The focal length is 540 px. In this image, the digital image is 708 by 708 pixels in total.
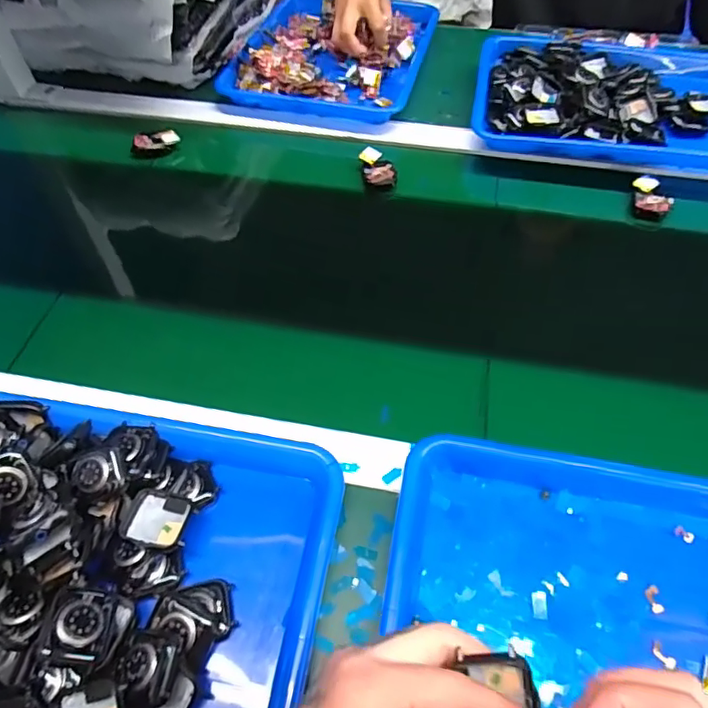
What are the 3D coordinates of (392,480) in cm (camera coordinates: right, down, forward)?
(2.9, 9.5, 40.4)

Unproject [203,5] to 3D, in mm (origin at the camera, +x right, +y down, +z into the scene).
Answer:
(-184, -426, 656)

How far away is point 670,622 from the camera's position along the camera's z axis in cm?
34.3

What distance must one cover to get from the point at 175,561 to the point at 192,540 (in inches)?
0.87

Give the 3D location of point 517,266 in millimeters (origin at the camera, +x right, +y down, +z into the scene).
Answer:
(336, -181, 1107)

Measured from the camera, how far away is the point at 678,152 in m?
0.597

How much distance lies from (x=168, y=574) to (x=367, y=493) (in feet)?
0.483

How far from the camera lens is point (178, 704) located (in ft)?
1.052

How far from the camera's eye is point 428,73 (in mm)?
746

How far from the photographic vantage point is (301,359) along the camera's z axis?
3.465ft

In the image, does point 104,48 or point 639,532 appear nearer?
point 639,532

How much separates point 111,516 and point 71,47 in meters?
0.619

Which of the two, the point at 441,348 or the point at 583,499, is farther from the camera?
the point at 441,348

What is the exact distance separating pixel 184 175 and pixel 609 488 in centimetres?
71.1

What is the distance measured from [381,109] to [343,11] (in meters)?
0.159

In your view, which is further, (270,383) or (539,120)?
(270,383)

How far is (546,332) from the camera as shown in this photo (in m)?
1.164

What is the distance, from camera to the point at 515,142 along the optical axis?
0.607 metres

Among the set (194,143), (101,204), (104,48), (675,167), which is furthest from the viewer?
(101,204)

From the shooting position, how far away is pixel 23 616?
1.026 feet

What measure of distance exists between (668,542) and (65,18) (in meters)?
0.812

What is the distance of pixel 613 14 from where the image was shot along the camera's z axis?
814 mm

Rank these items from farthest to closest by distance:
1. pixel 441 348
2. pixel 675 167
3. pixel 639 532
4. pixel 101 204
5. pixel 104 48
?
pixel 441 348 → pixel 101 204 → pixel 104 48 → pixel 675 167 → pixel 639 532
